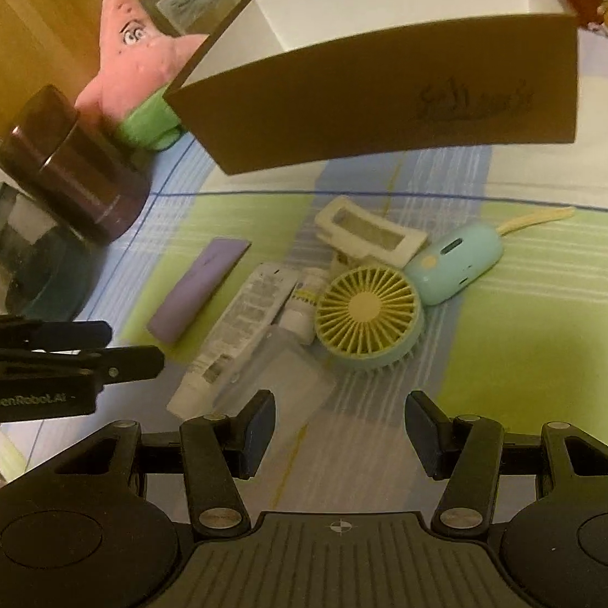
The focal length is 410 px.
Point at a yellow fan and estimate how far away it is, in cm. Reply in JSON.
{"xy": [369, 311], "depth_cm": 23.7}
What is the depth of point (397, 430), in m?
0.23
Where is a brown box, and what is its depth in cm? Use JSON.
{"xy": [443, 44], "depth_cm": 23.1}
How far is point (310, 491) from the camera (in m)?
0.23
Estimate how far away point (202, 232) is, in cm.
38.4
